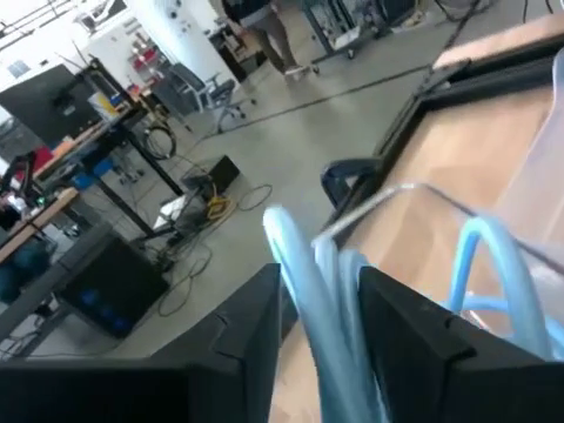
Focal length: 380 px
The distance from the camera to the spot at column 158, row 330 is 2.23 metres.
The range from the camera to the spot at column 262, row 180 is 2.97 metres.
The estimated depth of the spot at column 349, row 279 from the camera is 0.10 metres.
The estimated distance from the spot at column 346, row 29 to the spot at column 465, row 328 is 4.37 metres.
The z-distance from the camera to the spot at column 37, row 321 is 2.76 metres.
The actual distance between the spot at column 349, row 279 and the spot at column 443, row 42 is close to 3.24 metres.
A straight line from the spot at column 158, row 330 to the spot at column 262, row 180 would be 1.33 metres long.
Of the spot at column 465, row 328 and the spot at column 346, row 29, the more remote from the camera is the spot at column 346, row 29.
